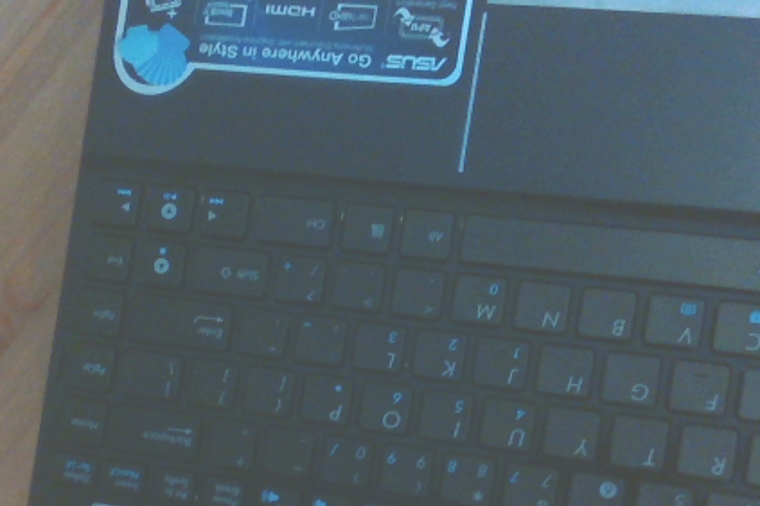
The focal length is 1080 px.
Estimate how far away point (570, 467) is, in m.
0.319
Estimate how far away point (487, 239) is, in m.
0.329
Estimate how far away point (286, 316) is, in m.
0.340
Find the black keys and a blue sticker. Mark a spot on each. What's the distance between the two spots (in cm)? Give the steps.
Black keys: pixel (486, 420), depth: about 32.5 cm
Blue sticker: pixel (286, 24), depth: about 34.4 cm
Offset across the image: about 13.8 cm
Depth offset = 34.4 - 32.5 = 1.9 cm
Total distance = sqrt(offset across the image^2 + depth offset^2) = sqrt(13.8^2 + 1.9^2) = 13.9 cm
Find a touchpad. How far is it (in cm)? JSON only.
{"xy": [629, 106], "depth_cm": 32.2}
